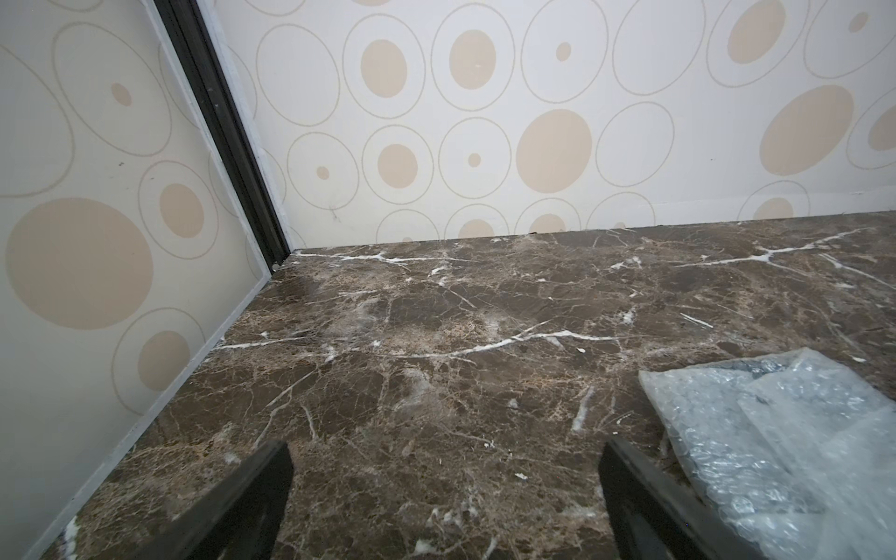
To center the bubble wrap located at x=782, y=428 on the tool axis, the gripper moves 19 cm right and 6 cm down.
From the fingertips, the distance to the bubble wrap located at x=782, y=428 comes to 21 cm.
